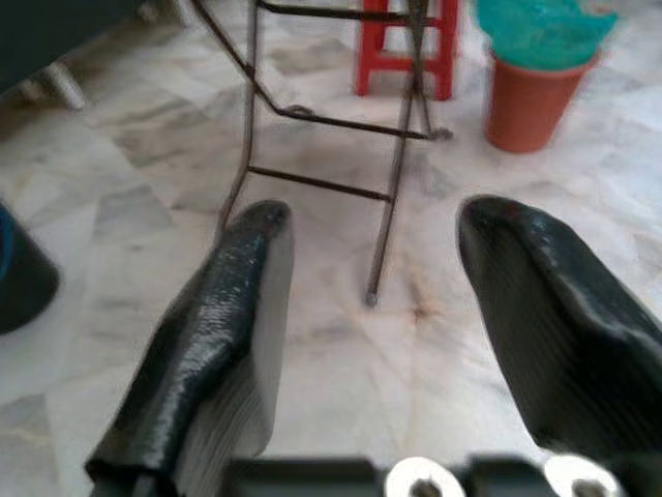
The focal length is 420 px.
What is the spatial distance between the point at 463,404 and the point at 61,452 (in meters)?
0.766

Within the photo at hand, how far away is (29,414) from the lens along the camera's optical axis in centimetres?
84.8

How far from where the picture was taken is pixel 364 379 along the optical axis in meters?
0.811

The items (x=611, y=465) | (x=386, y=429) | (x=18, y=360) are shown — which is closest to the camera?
(x=611, y=465)

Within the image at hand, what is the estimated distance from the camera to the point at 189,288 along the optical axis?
0.064 m

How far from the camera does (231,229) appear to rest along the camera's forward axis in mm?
77

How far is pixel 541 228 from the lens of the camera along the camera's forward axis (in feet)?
0.234

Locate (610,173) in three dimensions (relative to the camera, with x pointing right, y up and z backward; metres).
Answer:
(0.727, 0.176, -1.056)

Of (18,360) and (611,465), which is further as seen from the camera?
(18,360)

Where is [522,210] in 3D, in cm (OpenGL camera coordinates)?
(3.7, 0.6, -7.8)

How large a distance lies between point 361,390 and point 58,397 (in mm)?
619

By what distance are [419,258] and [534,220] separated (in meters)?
0.907

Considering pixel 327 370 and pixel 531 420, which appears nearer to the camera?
pixel 531 420

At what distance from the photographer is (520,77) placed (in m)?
0.972

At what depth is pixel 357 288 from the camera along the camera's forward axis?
0.932 metres

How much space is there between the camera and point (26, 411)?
0.851 meters

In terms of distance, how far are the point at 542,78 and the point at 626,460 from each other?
3.504 ft
